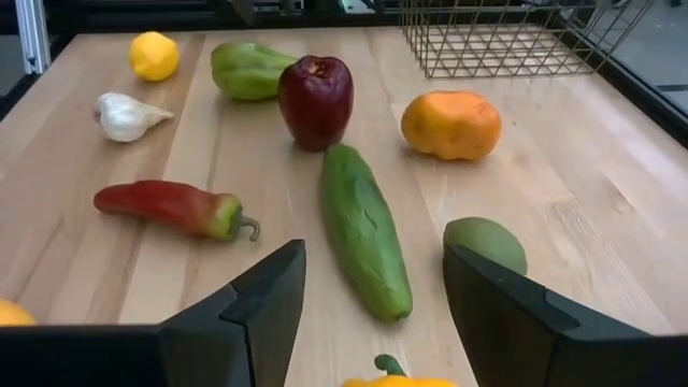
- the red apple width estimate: 6.6 centimetres.
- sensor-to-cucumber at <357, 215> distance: 24.7 centimetres.
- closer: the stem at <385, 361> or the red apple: The stem.
